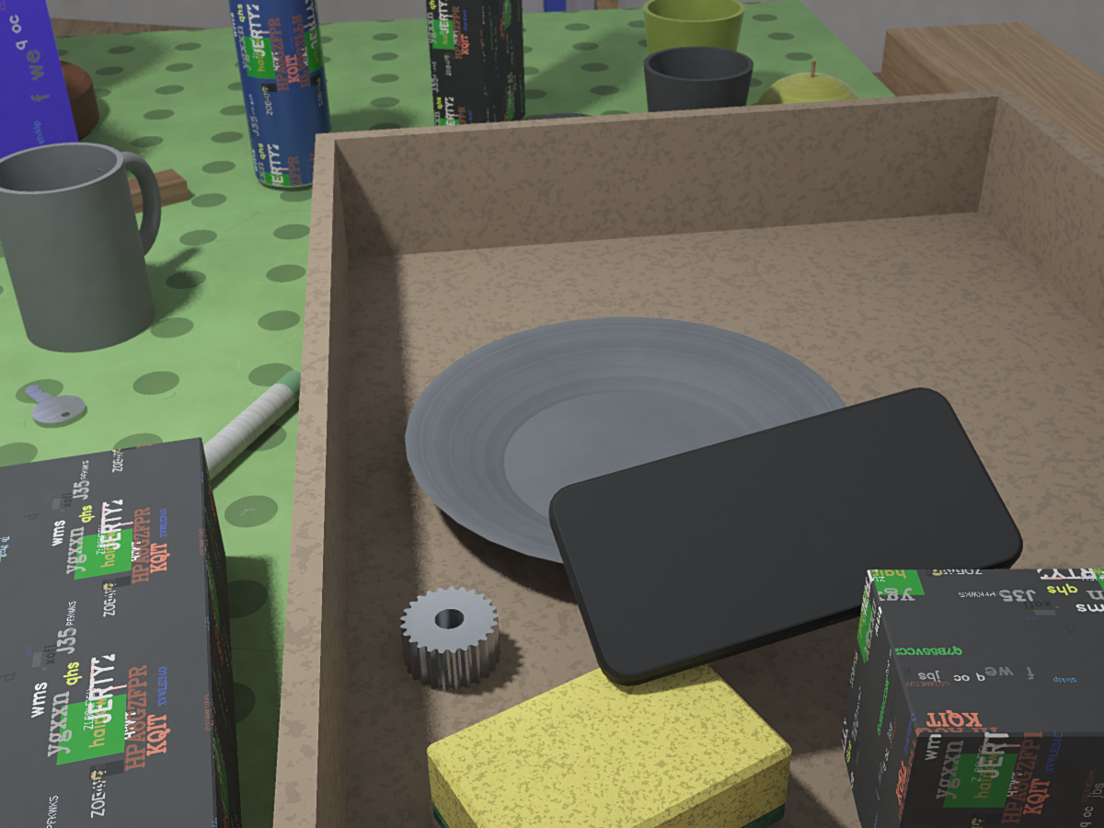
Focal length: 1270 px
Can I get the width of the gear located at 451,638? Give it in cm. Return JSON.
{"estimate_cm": 3.3}
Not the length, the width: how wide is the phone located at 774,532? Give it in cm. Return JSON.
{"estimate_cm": 7.1}
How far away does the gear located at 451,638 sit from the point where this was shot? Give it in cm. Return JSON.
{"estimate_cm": 44.1}
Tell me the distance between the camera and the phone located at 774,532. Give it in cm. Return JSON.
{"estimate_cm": 42.0}
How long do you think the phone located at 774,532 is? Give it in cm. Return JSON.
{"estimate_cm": 14.7}
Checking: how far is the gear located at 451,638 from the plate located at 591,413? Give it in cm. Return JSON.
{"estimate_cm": 17.2}
